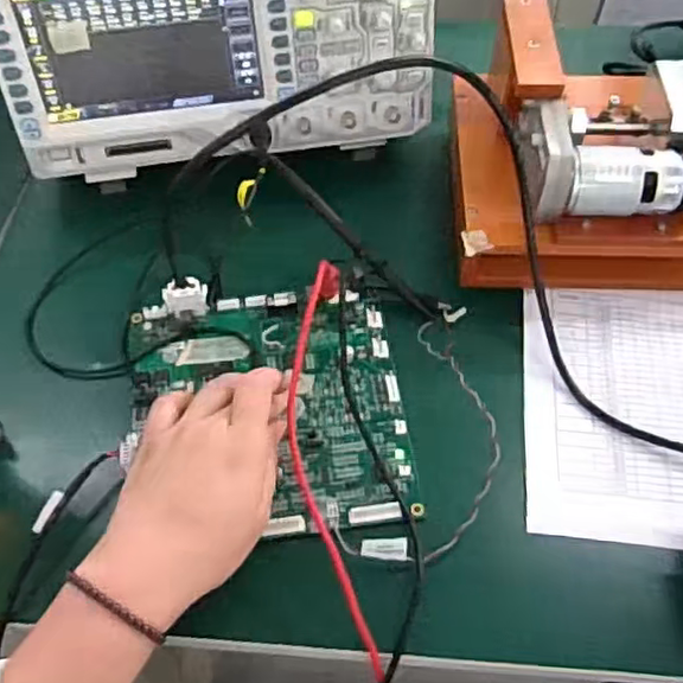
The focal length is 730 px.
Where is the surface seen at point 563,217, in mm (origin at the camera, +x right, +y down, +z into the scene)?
(149, -83, 489)

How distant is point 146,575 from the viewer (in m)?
0.35

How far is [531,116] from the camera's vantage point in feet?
1.62

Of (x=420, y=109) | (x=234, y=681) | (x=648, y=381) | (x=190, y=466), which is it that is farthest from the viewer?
(x=234, y=681)

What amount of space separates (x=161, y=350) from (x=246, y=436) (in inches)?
6.00

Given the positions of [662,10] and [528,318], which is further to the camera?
[662,10]

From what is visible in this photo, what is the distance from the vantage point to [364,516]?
0.43 m

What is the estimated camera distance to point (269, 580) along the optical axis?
418 mm

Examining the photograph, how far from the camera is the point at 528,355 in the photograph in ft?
1.67

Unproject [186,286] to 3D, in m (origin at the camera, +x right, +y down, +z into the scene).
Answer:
(-0.106, -0.038, 0.500)

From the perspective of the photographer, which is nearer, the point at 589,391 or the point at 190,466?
the point at 190,466

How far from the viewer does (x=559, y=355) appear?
49.8 centimetres

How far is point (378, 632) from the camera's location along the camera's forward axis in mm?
397

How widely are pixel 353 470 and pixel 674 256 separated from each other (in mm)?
272

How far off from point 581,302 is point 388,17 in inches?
9.79

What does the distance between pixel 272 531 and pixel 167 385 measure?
0.423ft

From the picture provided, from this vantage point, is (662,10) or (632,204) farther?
(662,10)

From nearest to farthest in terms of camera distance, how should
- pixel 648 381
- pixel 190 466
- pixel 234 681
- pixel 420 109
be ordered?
pixel 190 466, pixel 648 381, pixel 420 109, pixel 234 681

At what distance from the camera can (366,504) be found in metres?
0.44

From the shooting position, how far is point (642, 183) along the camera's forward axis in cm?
46.7

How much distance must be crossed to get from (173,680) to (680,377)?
33.49 inches

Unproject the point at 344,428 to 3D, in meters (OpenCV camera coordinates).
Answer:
(0.002, 0.057, 0.473)

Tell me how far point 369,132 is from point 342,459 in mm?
274
